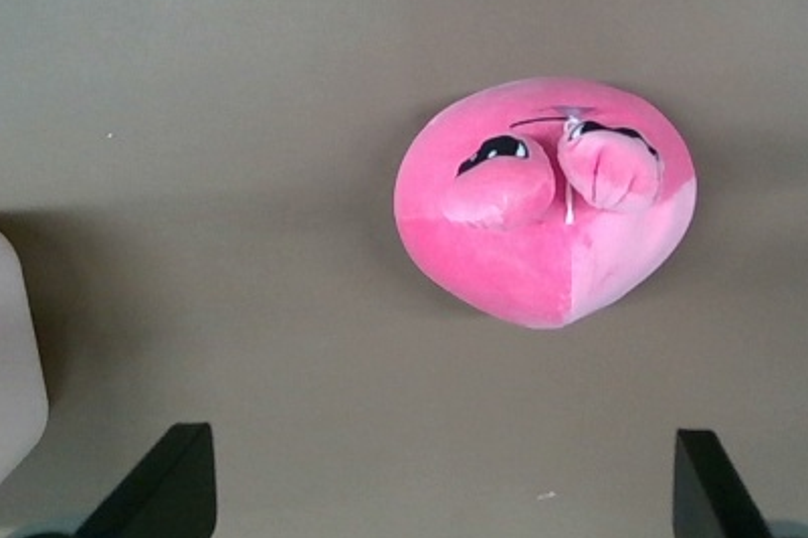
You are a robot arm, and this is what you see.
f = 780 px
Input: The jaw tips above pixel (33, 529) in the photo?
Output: yes
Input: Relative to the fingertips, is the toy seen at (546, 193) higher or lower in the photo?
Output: higher
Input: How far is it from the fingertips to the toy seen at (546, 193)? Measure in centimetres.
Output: 23.1
